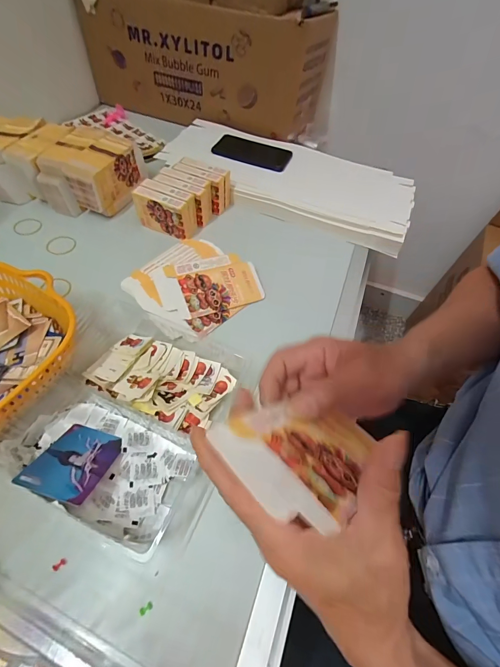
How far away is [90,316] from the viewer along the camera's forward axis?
44.9 cm

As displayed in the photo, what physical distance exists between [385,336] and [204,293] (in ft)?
3.62

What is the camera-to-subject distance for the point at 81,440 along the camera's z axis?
333mm

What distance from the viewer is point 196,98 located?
74.2cm

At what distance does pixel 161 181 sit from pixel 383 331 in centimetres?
112.0

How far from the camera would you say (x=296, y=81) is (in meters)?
0.72

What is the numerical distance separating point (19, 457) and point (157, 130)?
0.88m

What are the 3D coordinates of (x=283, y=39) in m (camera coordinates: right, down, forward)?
(0.068, -0.586, 0.625)

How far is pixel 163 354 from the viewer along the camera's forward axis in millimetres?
402

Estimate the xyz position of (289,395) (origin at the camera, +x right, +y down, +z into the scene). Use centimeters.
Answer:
(3.4, 5.2, 27.2)

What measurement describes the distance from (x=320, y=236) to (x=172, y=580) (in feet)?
1.78

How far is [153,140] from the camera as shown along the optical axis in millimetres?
750

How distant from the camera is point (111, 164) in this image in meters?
0.53

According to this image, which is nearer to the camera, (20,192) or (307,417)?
(307,417)

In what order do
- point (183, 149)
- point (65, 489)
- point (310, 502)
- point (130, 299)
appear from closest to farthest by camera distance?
point (310, 502) → point (65, 489) → point (130, 299) → point (183, 149)

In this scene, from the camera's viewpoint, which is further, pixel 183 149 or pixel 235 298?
pixel 183 149

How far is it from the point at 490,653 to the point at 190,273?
1.536 feet

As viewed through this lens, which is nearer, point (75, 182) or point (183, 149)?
point (75, 182)

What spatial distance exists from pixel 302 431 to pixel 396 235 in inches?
17.96

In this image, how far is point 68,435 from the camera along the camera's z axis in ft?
1.10

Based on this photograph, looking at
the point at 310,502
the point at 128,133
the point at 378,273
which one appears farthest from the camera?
the point at 378,273

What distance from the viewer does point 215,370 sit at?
39.5 cm

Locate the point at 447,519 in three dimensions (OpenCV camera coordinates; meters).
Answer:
(0.163, 0.153, 0.263)
